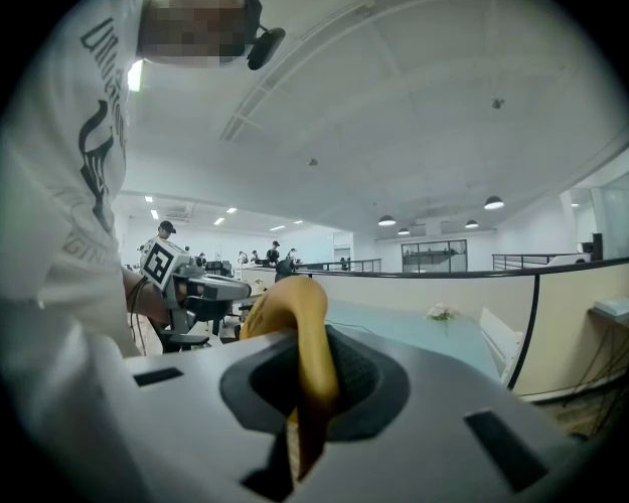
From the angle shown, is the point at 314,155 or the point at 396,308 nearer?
the point at 396,308

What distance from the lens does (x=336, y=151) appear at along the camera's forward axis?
3.082m

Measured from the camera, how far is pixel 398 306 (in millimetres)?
990

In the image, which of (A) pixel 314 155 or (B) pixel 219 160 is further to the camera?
(A) pixel 314 155

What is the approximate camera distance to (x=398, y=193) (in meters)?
4.642

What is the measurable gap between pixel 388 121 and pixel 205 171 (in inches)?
137.06

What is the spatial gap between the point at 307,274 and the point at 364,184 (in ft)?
12.993

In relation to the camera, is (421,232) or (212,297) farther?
(421,232)

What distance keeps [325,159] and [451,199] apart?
488.9 cm

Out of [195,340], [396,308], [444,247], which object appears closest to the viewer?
[195,340]

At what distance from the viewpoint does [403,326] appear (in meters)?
0.727

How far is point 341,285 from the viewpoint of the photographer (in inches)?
52.22

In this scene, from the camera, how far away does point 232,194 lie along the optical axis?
2.573m

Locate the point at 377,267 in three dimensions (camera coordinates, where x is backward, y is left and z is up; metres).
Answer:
(-6.958, -3.074, -0.763)

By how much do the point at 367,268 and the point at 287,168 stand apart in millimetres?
5393

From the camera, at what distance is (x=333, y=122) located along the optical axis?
2.305 m

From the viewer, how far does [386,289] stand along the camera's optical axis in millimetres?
1056

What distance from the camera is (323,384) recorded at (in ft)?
0.238

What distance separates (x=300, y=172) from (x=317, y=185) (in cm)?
63.6

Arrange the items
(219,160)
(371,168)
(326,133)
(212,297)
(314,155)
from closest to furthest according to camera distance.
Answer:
(212,297)
(219,160)
(326,133)
(314,155)
(371,168)

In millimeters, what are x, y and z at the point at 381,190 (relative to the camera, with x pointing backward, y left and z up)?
(-4571, -2244, 2041)

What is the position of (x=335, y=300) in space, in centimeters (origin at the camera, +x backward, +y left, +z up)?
(-136.2, -19.6, -45.6)

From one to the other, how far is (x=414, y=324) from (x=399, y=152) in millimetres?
3812
